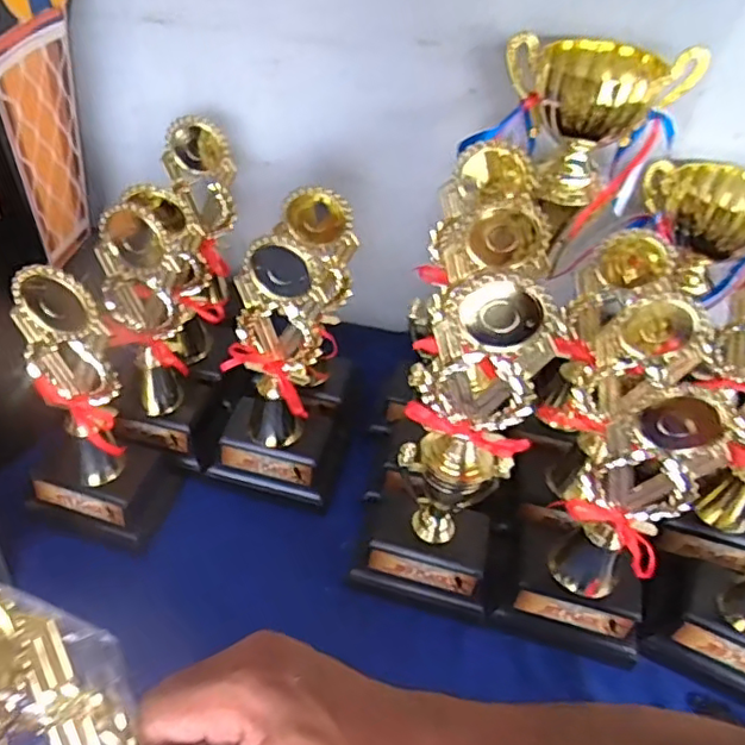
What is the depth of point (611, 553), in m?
0.451
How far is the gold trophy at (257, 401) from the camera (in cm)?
58.9
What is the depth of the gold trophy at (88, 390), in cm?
54.0
